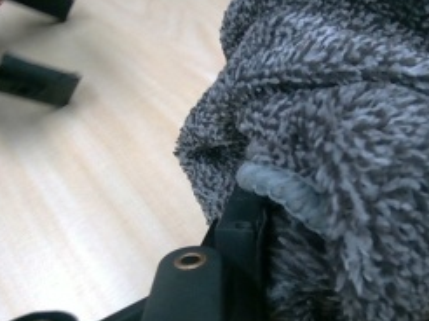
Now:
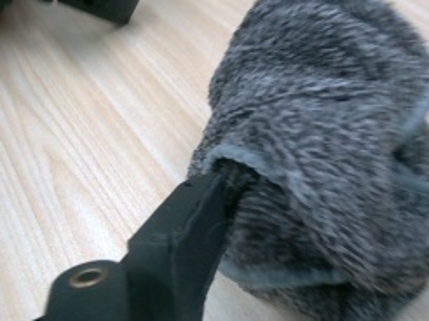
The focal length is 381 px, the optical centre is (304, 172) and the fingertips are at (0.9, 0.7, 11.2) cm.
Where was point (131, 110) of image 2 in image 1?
[60, 201]
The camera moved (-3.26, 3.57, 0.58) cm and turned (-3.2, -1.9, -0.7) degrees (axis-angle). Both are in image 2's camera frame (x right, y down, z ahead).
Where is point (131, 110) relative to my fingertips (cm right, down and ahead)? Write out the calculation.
Match in image 1: (60, 201)
Lens distortion: small
With the camera's turn undone = (60, 201) rotated by (3.2, 1.9, 0.7) degrees = (78, 176)
Shift in y = 176 − 110 = 66 px
Pixels from centre = 176 − 172 = 4 px
Depth = (focal length × move down − pixels from centre × move ahead) ÷ shift = (381 × 3.57 − 4 × 0.58) ÷ 66 = (1360.17 − 2.32) ÷ 66 = 1357.85 ÷ 66 = 20.6 cm
Right of the camera = (x − centre x) × depth ÷ focal length = (131 − 304) × 20.6 ÷ 381 = -9.4 cm
Down from the camera = (y − centre y) × depth ÷ focal length = (110 − 172) × 20.6 ÷ 381 = -3.4 cm
Offset = (right, down, depth) − fingertips = (-9.4, -3.4, 20.6) − (0.9, 0.7, 11.2) = (-10.3, -4.1, 9.4) cm
Between the fingers? no
